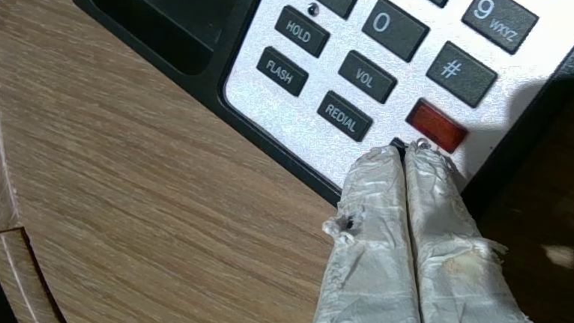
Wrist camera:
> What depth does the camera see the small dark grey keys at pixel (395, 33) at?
Approx. 11.7 centimeters.
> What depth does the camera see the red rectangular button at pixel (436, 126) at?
Approx. 11.6 centimeters.
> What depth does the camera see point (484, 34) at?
Approx. 10.7 centimeters.
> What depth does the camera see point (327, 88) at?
Approx. 12.9 centimeters.
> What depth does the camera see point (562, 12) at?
Approx. 9.8 centimeters.
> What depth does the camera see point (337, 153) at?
Approx. 13.0 centimeters.
